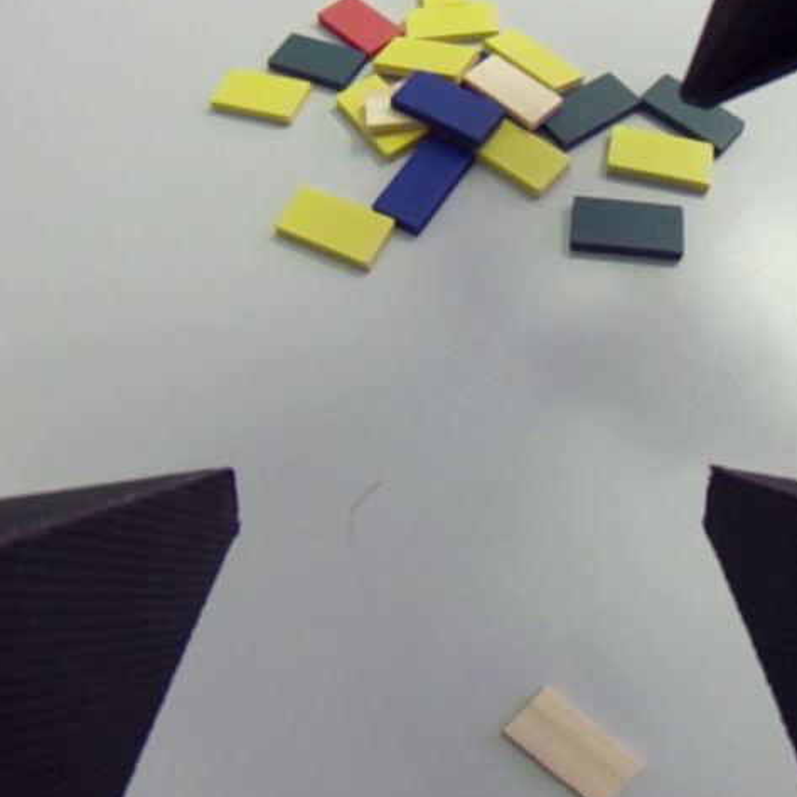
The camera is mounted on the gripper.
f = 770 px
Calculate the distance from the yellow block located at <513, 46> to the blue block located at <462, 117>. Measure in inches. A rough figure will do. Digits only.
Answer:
2
